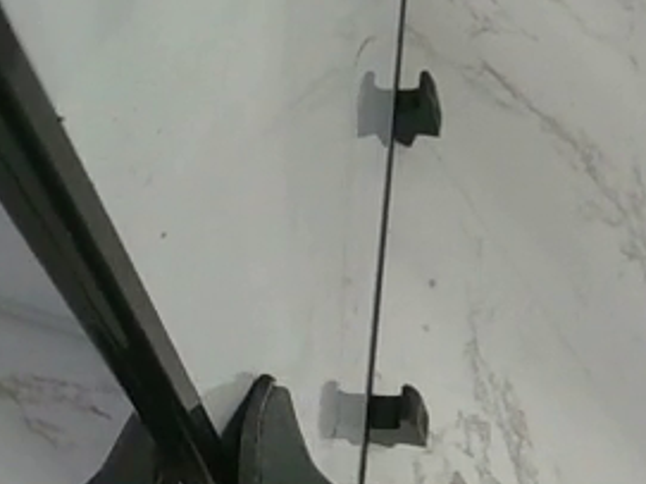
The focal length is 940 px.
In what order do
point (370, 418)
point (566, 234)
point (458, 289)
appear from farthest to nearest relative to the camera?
point (566, 234) > point (458, 289) > point (370, 418)

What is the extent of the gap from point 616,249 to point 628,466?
0.117 meters

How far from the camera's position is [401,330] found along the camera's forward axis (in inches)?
15.21

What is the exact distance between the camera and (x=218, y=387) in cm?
13.5

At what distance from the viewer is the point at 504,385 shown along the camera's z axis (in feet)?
1.335

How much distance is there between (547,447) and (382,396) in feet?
0.355

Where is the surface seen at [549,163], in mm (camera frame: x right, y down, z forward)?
(114, -39, 494)

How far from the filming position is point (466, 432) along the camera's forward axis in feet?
1.255

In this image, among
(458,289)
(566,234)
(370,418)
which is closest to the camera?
(370,418)

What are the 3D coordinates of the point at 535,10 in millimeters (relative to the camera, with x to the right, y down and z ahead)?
(118, -129, 547)

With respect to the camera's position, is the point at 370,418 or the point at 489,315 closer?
the point at 370,418

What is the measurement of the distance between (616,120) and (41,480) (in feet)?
1.293

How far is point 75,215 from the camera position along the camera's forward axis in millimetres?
95

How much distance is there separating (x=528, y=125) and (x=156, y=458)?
1.364 ft

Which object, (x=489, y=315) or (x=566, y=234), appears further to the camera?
(x=566, y=234)

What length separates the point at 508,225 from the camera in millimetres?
454

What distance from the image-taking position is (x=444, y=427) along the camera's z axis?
0.377m

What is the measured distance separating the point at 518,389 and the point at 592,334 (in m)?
0.065

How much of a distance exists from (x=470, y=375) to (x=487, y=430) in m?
0.024

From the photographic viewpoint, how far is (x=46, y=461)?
278mm

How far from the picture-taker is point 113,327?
10.4cm

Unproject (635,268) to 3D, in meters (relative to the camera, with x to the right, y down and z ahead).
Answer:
(0.159, 0.014, 0.497)
